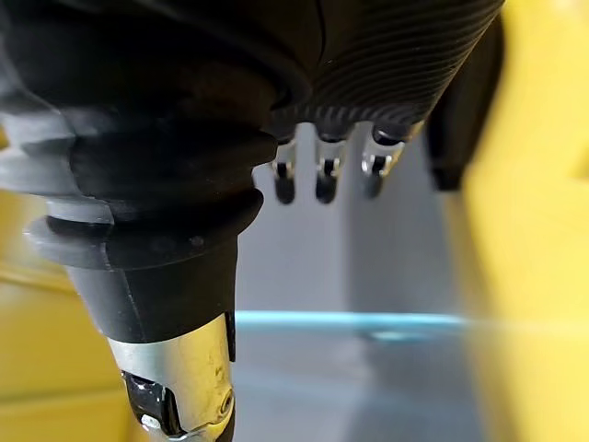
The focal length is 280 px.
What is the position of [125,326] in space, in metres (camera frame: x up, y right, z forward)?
(-0.026, -0.044, 0.076)

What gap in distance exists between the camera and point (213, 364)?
0.306 feet

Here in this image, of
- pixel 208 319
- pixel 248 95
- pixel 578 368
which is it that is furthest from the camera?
pixel 578 368

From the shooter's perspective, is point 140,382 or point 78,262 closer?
point 78,262

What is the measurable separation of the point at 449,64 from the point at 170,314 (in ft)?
0.337

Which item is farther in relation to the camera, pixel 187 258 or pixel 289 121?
pixel 289 121

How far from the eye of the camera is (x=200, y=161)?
55 mm

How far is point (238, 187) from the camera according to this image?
0.225 feet

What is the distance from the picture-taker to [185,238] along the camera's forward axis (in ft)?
0.204

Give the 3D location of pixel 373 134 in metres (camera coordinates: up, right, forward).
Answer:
(0.048, 0.042, 0.137)

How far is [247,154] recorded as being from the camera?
0.203 feet

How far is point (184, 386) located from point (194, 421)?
0.018m

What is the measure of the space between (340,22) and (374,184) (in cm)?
12.7

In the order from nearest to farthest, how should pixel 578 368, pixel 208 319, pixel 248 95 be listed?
pixel 248 95 → pixel 208 319 → pixel 578 368

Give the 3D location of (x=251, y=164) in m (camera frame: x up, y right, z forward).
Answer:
(0.016, -0.008, 0.066)

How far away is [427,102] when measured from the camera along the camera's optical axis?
9.0 centimetres

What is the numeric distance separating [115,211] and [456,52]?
92 millimetres

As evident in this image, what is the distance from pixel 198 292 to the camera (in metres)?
0.077

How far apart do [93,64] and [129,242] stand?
34mm

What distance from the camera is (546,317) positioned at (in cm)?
24.6

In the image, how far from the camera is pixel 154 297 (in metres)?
0.073

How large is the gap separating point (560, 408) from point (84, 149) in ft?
1.156

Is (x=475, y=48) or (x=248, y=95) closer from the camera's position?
(x=248, y=95)
